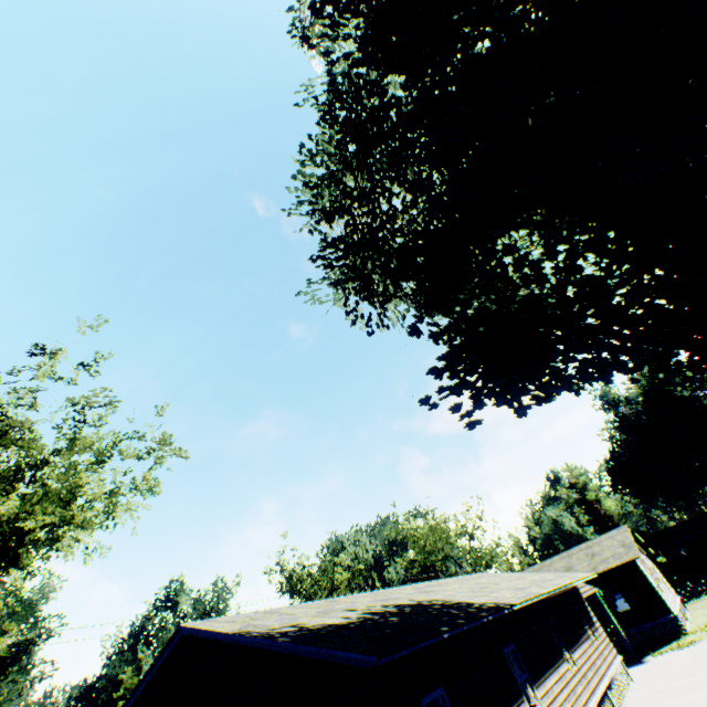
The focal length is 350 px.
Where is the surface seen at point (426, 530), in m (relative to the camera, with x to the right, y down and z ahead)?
(16.07, 38.78, 77.31)

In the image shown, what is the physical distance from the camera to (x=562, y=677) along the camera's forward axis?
42.1 feet

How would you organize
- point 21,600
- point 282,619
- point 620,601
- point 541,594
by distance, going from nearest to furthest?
point 282,619, point 541,594, point 620,601, point 21,600

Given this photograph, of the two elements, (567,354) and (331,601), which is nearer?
(567,354)

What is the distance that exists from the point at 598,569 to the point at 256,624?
27643 millimetres

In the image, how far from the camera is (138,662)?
60500 millimetres

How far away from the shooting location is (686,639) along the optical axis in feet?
70.9

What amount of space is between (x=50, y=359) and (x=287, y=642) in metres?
13.1

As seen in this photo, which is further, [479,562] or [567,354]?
[479,562]

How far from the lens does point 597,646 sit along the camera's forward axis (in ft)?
55.9

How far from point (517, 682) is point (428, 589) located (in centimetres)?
520

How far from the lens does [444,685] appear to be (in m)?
8.51

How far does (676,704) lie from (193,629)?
1809 cm

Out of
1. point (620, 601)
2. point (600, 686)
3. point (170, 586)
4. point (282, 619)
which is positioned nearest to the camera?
point (282, 619)

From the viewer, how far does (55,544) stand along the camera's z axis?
1281cm

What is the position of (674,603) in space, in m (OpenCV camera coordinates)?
(23.76, 18.52, 26.17)

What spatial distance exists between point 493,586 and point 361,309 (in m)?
14.1

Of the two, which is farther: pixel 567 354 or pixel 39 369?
pixel 39 369

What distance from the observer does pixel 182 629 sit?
32.0 ft

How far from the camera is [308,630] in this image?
831 centimetres

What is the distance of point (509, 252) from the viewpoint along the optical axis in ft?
33.5

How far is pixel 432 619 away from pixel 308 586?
2055 inches

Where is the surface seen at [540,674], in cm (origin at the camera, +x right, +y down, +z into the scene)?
(630, 1080, 1190)
